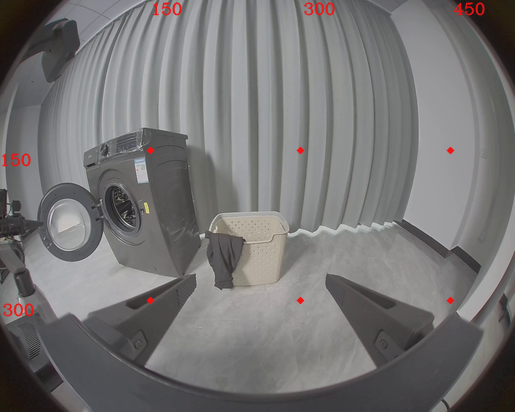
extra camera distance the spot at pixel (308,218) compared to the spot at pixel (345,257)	29.1 cm
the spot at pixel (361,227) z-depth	126.0 cm
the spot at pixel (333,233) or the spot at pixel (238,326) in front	the spot at pixel (238,326)
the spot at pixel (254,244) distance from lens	61.6 cm
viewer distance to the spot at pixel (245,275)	68.5 cm
